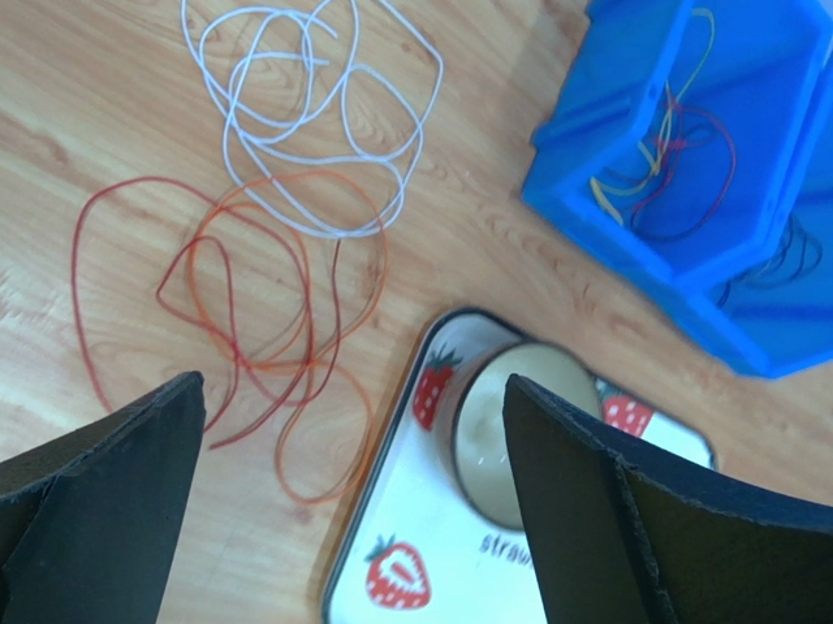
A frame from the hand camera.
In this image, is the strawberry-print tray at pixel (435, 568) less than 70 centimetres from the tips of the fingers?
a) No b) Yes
b)
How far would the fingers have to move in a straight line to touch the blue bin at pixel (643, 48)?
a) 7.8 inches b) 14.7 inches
b)
